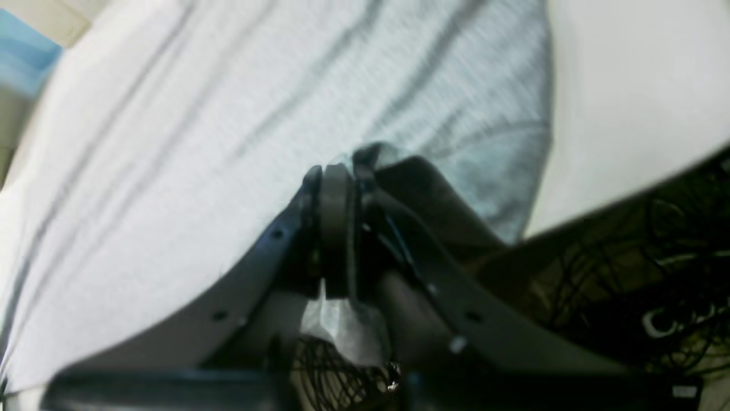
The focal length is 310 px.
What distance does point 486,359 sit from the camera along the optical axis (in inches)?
1.92

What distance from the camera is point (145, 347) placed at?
5.0 cm

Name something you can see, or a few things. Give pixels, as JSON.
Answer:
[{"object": "cloth", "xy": [228, 114]}]

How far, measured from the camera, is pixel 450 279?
6.8 cm

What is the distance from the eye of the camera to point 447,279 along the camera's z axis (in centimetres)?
6.8
